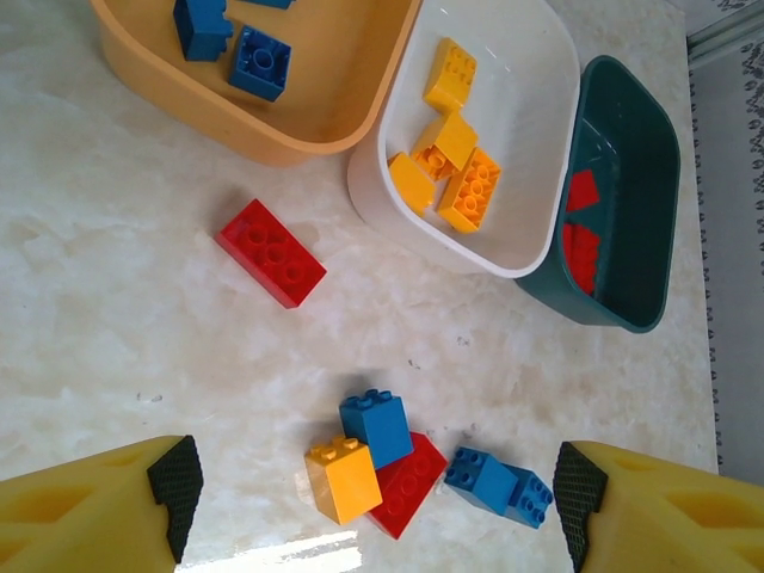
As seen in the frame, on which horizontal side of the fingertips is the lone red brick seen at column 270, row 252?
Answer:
left
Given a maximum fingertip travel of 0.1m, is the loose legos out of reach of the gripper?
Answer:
yes
